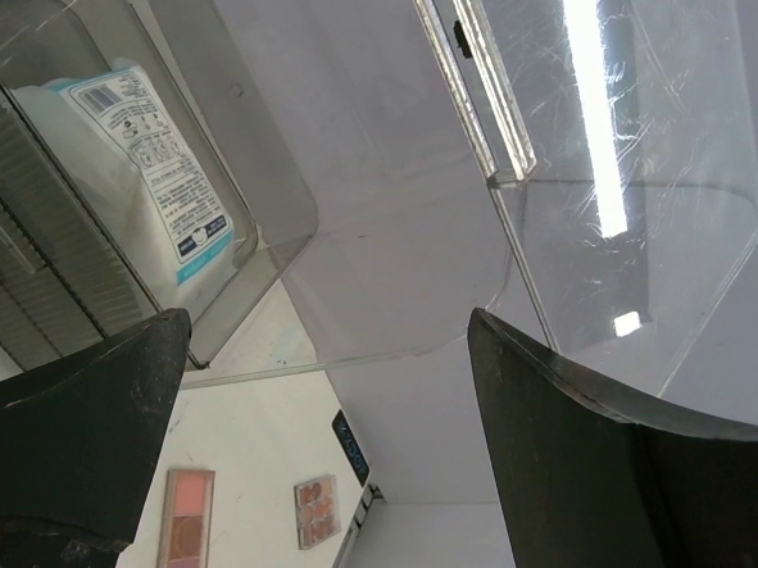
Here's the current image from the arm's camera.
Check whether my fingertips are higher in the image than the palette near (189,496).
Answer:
yes
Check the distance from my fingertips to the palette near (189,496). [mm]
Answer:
354
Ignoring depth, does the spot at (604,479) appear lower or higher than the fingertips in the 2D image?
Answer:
lower
